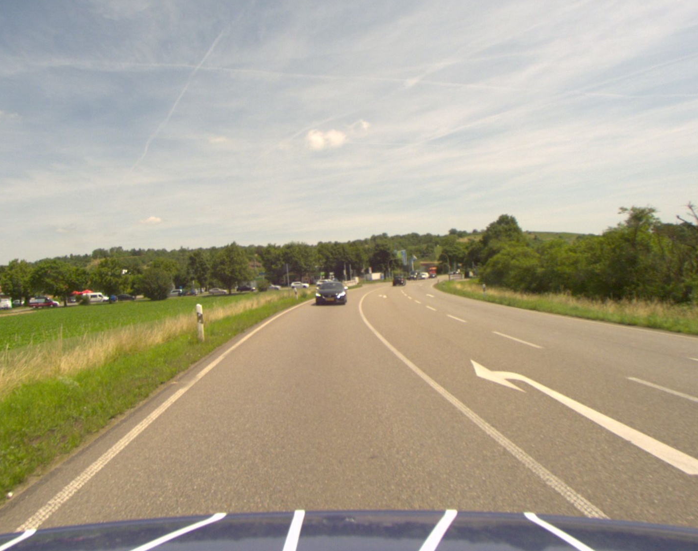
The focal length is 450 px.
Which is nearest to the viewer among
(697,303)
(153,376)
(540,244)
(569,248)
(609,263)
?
(153,376)

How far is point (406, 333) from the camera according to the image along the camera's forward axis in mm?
13792

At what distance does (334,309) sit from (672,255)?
19.1 m

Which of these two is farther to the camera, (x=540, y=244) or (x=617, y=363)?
(x=540, y=244)

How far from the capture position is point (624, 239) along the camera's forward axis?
28.2m

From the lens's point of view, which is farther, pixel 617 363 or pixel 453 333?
pixel 453 333

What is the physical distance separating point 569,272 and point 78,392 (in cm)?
3290

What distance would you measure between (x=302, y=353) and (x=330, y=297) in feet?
57.4

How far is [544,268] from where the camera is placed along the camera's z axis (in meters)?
42.2

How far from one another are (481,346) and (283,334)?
5846mm

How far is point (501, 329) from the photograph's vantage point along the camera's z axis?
14385 millimetres

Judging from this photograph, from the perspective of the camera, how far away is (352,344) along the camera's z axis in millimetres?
11605

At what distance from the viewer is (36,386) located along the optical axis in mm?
6603

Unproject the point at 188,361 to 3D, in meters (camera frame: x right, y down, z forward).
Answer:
(-3.31, 1.75, 8.77)

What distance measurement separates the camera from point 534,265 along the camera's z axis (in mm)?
40672

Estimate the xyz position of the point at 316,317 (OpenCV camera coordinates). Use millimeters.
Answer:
(-1510, 1838, 19267)

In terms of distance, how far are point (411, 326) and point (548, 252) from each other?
32.9m

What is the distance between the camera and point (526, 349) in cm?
1047

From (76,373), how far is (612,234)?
31419 millimetres

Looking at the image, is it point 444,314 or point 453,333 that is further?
point 444,314

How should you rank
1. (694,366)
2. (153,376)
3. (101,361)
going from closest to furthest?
(153,376)
(694,366)
(101,361)

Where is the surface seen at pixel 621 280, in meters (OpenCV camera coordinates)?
(15.85, 0.36, 28.60)

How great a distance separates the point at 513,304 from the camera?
2418cm
